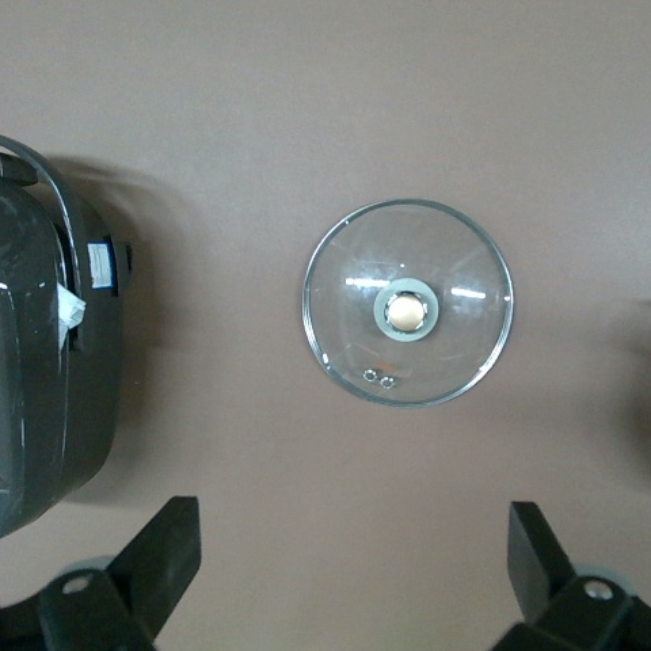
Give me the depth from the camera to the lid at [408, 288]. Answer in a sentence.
I'd estimate 0.568 m.
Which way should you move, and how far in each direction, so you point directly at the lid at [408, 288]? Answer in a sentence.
The offset is 0.032 m to the right and 0.073 m up.
